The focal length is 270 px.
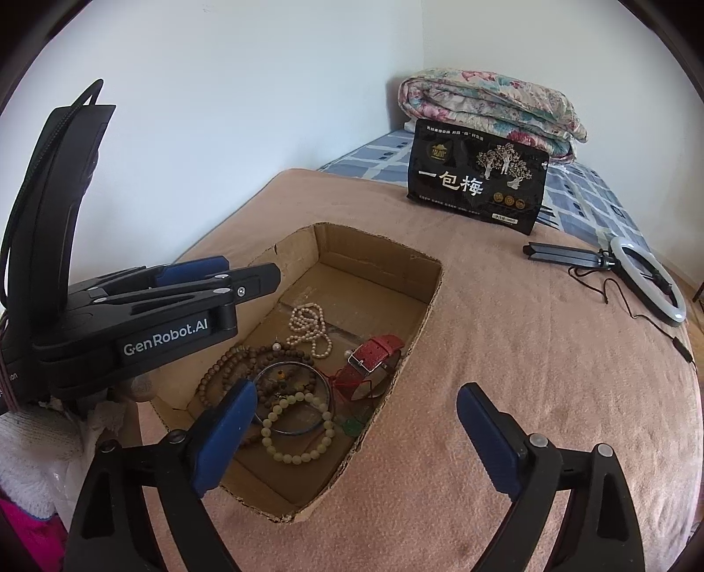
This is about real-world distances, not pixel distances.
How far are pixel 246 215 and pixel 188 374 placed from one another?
0.34 meters

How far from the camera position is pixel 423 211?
437 millimetres

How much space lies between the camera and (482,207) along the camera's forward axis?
0.39m

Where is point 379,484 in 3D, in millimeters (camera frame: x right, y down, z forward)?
(20, 139, 177)

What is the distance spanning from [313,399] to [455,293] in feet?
0.66

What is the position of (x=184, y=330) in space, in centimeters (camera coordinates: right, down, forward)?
(-6.0, 0.9, 8.2)

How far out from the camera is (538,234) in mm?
388

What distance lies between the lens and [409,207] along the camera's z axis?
0.45 metres

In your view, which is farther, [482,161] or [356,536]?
[482,161]

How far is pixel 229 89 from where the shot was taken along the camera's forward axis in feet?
1.11

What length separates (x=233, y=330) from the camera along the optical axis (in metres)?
0.10

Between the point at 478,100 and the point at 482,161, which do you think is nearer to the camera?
the point at 482,161

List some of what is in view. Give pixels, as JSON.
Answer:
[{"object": "open shallow corrugated cardboard box", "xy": [434, 282]}]

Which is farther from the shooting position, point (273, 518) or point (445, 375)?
point (445, 375)

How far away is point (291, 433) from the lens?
0.20m

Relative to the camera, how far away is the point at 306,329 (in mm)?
276

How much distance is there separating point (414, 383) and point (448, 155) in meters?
0.36

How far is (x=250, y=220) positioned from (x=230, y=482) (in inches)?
16.46
